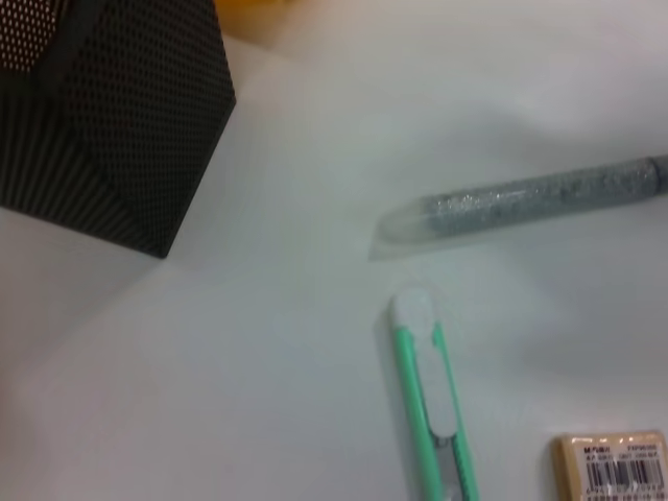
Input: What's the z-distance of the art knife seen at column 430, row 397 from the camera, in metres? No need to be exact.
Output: 0.21 m
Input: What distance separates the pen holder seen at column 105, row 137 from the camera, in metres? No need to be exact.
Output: 0.16 m
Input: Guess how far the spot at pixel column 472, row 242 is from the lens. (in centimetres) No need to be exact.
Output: 23 cm
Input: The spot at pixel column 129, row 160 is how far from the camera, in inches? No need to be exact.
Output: 7 in
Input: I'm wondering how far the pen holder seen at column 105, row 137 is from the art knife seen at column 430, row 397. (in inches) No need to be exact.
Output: 5 in
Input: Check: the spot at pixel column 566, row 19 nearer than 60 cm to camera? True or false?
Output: true
